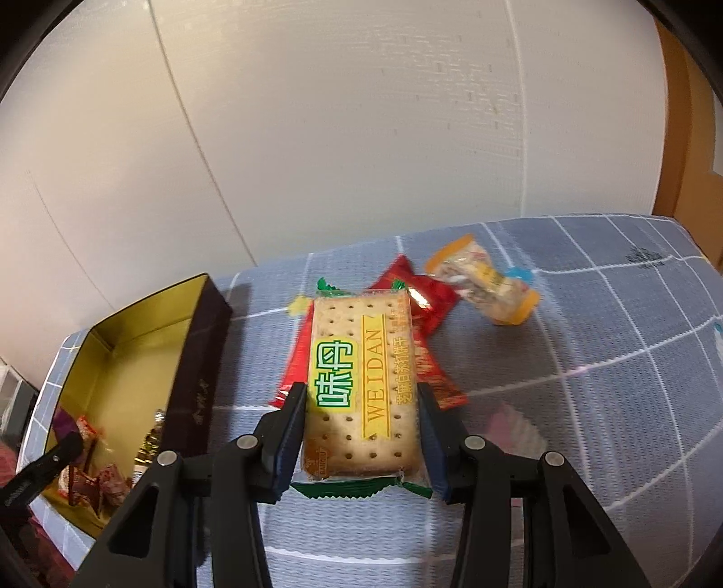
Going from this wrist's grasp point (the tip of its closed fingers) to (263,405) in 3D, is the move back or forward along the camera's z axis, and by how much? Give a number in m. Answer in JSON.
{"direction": "forward", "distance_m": 0.069}

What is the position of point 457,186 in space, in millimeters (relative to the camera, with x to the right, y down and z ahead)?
(125, -163, 307)

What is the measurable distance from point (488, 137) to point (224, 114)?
31.1 centimetres

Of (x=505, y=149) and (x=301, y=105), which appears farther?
(x=505, y=149)

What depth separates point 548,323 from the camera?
0.187m

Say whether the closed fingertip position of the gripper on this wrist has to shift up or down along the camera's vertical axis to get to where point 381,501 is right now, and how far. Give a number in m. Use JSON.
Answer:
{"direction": "down", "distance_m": 0.072}

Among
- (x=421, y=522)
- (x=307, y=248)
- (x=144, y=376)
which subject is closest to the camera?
(x=421, y=522)

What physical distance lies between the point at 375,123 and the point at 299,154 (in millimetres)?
93

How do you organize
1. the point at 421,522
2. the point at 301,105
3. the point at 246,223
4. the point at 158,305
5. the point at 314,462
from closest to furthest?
the point at 314,462
the point at 421,522
the point at 301,105
the point at 158,305
the point at 246,223

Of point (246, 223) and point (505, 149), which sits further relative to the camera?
point (246, 223)

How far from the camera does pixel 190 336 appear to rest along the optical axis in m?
0.202

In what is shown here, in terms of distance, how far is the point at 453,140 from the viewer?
0.263 metres

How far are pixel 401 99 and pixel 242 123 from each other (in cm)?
17.9

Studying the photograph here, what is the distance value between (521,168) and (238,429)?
42.5cm

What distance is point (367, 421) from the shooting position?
103mm

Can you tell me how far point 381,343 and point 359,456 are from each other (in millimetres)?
50

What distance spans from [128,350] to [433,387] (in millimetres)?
405

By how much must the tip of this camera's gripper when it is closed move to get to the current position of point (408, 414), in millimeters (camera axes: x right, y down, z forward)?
(19, 3, -25)

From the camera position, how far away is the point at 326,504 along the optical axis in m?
0.141

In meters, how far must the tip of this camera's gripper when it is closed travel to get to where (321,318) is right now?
0.041

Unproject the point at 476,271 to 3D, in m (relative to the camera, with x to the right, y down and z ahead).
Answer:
(0.088, -0.034, 0.192)

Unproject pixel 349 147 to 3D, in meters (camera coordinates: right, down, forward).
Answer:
(-0.010, -0.191, 0.273)

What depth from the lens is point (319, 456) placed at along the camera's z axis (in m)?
0.097

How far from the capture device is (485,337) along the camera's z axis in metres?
0.196

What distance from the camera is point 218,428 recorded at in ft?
0.631

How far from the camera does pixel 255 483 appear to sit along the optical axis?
0.064m

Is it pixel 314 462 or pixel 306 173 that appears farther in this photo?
pixel 306 173
